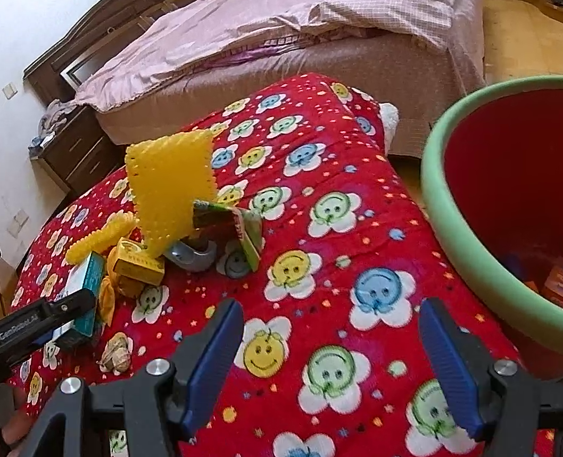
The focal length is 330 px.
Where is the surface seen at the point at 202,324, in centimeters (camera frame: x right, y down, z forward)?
(-5.5, 6.4, 21.1)

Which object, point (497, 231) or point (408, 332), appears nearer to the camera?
point (408, 332)

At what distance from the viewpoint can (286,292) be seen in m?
0.199

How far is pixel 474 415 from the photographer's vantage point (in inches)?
2.29

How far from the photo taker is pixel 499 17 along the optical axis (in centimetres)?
150.3

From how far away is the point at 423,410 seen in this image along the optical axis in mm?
123

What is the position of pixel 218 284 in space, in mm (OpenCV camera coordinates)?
(-45, 39, 227)

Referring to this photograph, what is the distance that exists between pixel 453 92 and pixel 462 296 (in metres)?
0.678

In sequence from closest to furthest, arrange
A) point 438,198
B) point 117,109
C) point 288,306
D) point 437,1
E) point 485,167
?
point 438,198
point 288,306
point 485,167
point 437,1
point 117,109

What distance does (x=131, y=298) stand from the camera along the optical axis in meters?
0.256

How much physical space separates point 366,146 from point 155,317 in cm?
21.9

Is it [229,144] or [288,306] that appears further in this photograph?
[229,144]

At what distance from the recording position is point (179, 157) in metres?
0.227

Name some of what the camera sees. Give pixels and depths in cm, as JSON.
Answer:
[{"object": "bin", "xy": [440, 190], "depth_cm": 17.1}]

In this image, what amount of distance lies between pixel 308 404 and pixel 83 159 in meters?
1.988

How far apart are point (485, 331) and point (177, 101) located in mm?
1274

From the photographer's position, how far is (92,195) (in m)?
0.453

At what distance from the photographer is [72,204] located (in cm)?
47.9
